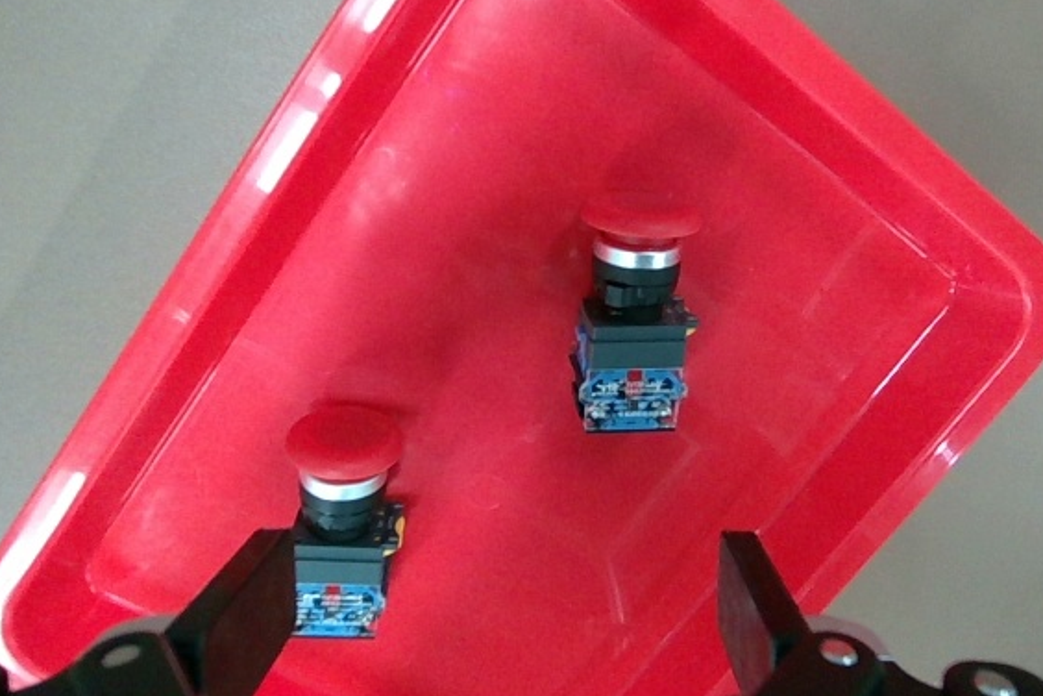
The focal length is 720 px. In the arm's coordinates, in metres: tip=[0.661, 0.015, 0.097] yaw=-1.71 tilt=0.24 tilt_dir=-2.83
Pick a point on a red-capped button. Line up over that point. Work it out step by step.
Red-capped button: at (346, 443)
Where the gripper would land: (495, 363)
Gap right in the image ≈ -0.051 m
Gap up in the image ≈ -0.014 m
Image right, in the arm's axes = (cos(yaw), sin(yaw)) = (cos(-1.71), sin(-1.71)) = (-0.139, -0.990)
Image up, in the arm's axes = (-sin(yaw), cos(yaw)) = (0.990, -0.139)
Move = gap right × image right + gap up × image up = -0.051 × (-0.139, -0.990) + (-0.014) × (0.990, -0.139) = (-0.007, 0.052) m
Goal = tip + move = (0.661, 0.015) + (-0.007, 0.052) = (0.654, 0.067) m
Distance to move = √((-0.007)² + 0.052²) = 0.052 m
Lined up before the move (within 0.02 m)? 0.052 ≥ 0.02, so no
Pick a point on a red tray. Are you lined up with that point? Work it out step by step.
Red tray: at (542, 43)
Where the gripper would land: (495, 363)
Gap right in the image ≈ 0.020 m
Gap up in the image ≈ 0.110 m
Image right, in the arm's axes = (cos(yaw), sin(yaw)) = (cos(-1.71), sin(-1.71)) = (-0.139, -0.990)
Image up, in the arm's axes = (-sin(yaw), cos(yaw)) = (0.990, -0.139)
Move = gap right × image right + gap up × image up = 0.020 × (-0.139, -0.990) + 0.110 × (0.990, -0.139) = (0.106, -0.035) m
Goal = tip + move = (0.661, 0.015) + (0.106, -0.035) = (0.767, -0.020) m
Distance to move = √(0.106² + (-0.035)²) = 0.112 m
Lined up (within 0.02 m)? 0.112 ≥ 0.02, so no
